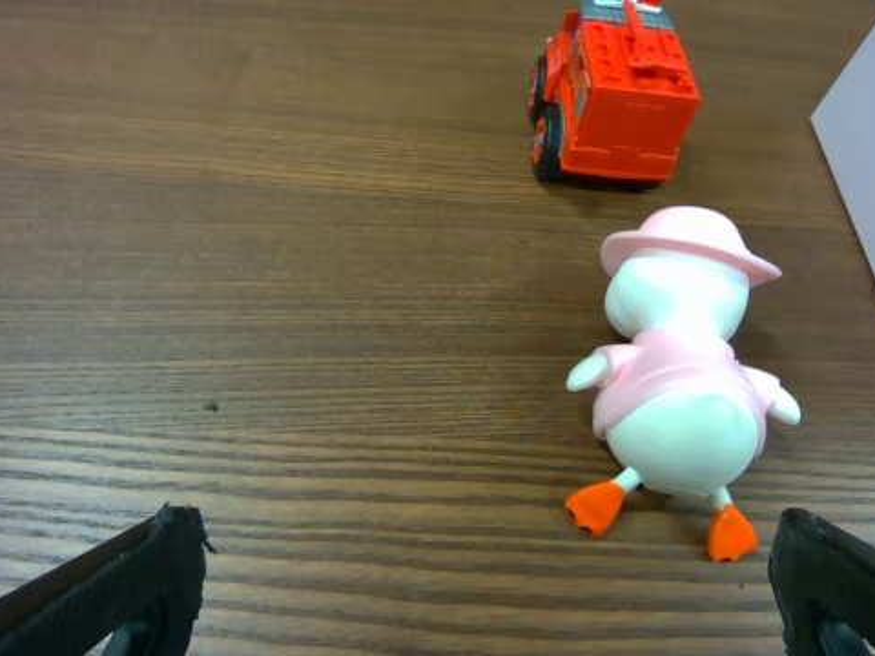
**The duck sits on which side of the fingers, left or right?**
right

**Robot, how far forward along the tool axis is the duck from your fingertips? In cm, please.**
8.0

